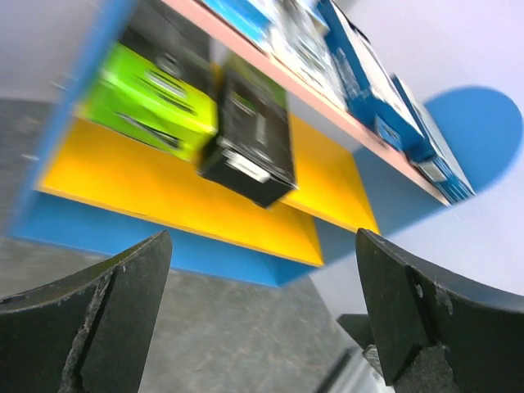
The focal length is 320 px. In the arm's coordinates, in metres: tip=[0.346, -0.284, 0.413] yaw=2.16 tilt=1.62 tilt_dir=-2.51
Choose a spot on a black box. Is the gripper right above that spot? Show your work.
Black box: pixel (248, 157)
Spot straight below the gripper: (41, 392)
Error right in the image ≈ 0.039 m
Error up in the image ≈ 0.154 m
Image right, in the arm's axes = (cos(yaw), sin(yaw)) = (cos(2.16), sin(2.16)) = (-0.556, 0.831)
Image up, in the arm's axes = (-sin(yaw), cos(yaw)) = (-0.831, -0.556)
Move = error right · image right + error up · image up = 0.039 · (-0.556, 0.831) + 0.154 · (-0.831, -0.556) = (-0.150, -0.053) m
Target = tip + move = (0.346, -0.284) + (-0.150, -0.053) = (0.196, -0.337) m
Length of the move = √((-0.150)² + (-0.053)²) = 0.159 m
Lined up (within 0.02 m)? 0.159 ≥ 0.02, so no
